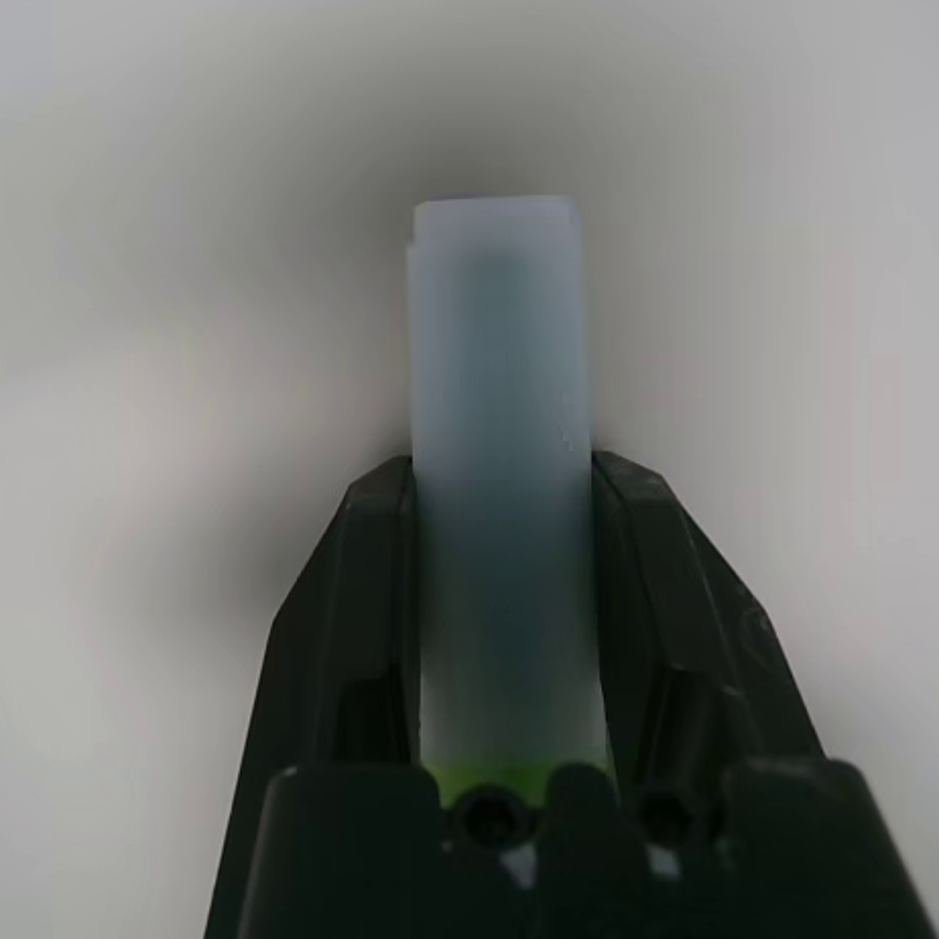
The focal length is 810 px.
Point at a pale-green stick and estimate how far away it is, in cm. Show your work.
Position in the image: (498, 472)
Edge pixels: (496, 200), (514, 765)
Apparent span = √((514 − 496)² + (765 − 200)²) = 565 px
Physical span ≈ 7.5 cm
Depth = focal length × physical span ÷ apparent span = 810 × 7.5 ÷ 565 = 10.8 cm
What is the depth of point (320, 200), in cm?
12.1
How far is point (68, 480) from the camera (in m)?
0.122
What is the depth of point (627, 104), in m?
0.118
